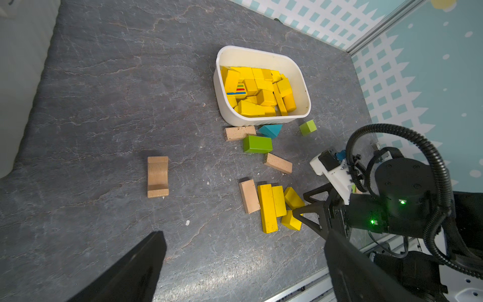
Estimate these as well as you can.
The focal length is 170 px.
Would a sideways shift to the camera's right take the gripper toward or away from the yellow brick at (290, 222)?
Toward
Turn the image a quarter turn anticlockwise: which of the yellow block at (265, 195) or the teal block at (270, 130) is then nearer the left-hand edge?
The teal block
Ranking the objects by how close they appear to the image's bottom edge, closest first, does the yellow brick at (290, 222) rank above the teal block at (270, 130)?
Yes
